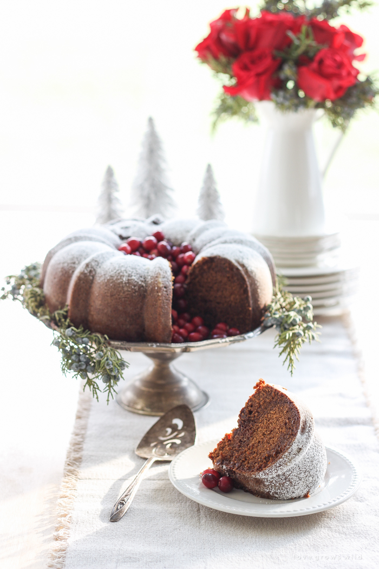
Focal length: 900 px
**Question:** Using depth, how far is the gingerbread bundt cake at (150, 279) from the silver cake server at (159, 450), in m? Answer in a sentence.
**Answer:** A string stretched from the gingerbread bundt cake at (150, 279) to the silver cake server at (159, 450) would measure 0.175 meters.

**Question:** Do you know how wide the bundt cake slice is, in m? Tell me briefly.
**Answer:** Measured across, the bundt cake slice comes to 0.097 meters.

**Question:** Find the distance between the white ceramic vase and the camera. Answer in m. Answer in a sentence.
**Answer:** Relative to the camera, the white ceramic vase sits at a depth of 1.252 meters.

